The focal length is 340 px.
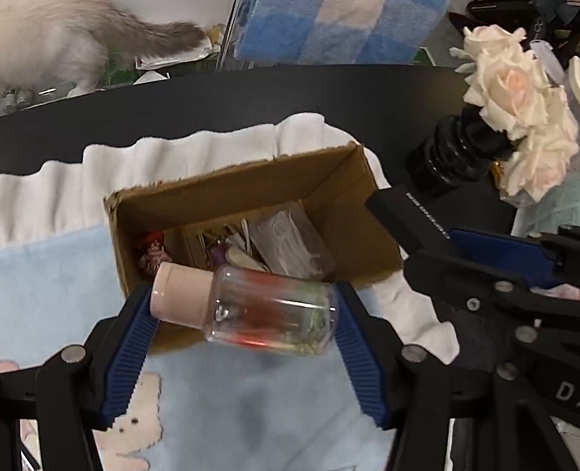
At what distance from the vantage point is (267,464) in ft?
0.904

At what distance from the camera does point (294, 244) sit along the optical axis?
0.319m

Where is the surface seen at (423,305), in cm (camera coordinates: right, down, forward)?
(15.6, 8.4, 37.0)

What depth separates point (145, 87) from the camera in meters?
0.335

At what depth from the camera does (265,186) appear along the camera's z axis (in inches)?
10.16

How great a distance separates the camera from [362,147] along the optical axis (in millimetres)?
239

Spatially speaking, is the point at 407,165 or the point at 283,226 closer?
the point at 283,226

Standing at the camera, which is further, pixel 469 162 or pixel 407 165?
pixel 407 165

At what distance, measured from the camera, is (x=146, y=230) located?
271 millimetres

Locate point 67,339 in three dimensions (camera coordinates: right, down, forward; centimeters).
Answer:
(-19.4, 10.0, 24.8)

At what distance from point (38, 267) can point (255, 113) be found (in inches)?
11.22

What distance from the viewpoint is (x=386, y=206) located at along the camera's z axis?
132mm

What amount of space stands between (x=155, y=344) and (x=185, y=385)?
12.6cm

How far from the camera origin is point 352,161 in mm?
251

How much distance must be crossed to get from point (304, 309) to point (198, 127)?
29.6 centimetres

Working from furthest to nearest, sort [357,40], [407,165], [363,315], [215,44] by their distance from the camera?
[215,44]
[357,40]
[407,165]
[363,315]

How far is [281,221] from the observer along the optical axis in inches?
12.56

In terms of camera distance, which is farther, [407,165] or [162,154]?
[407,165]

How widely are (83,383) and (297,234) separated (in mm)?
265

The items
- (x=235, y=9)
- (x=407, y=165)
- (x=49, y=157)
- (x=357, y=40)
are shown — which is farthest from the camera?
(x=357, y=40)

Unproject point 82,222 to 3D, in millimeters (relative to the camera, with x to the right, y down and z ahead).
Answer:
(-192, -9, 275)

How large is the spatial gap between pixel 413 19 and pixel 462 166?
371mm

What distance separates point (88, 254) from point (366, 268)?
0.798 feet
